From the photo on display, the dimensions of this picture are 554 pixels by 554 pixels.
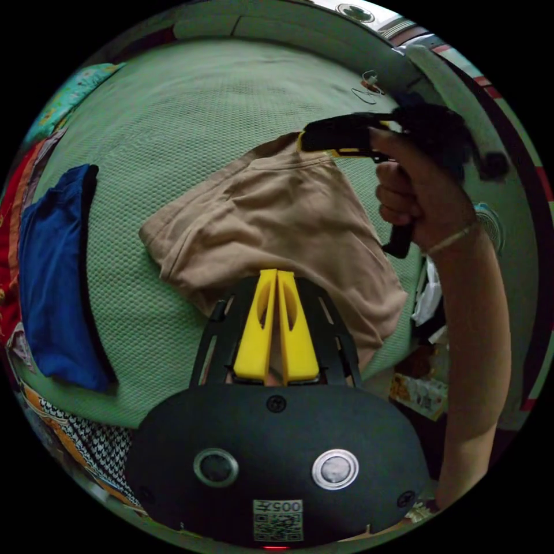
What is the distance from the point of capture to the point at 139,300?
0.587ft

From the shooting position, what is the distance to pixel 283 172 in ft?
0.70

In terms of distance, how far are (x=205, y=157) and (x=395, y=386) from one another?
2.17 m

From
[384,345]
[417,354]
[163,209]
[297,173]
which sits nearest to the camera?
[163,209]

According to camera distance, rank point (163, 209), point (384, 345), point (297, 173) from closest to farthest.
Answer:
point (163, 209), point (297, 173), point (384, 345)

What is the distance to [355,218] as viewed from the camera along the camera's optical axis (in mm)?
234

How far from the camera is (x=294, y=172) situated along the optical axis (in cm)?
21.5

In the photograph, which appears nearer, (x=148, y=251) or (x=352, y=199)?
(x=148, y=251)

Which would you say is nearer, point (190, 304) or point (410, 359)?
point (190, 304)

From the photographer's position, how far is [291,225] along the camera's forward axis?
8.30 inches

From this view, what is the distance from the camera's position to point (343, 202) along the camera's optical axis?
0.763 ft

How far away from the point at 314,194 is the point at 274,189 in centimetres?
6.1

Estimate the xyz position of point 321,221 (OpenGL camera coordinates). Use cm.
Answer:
(6.1, 8.7, -22.0)

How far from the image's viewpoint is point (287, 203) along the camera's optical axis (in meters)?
0.22

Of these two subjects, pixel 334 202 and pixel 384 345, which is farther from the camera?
pixel 384 345

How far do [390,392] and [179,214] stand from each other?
86.75 inches

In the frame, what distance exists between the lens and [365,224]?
24.1 cm

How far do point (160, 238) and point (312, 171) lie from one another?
0.24 meters

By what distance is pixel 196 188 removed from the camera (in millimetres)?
198

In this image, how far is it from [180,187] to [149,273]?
0.436ft

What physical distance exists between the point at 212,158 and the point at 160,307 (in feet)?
0.79

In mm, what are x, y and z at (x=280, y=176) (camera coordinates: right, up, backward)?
(1, 155, -212)

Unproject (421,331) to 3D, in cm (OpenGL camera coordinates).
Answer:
(38.9, -13.7, -32.9)
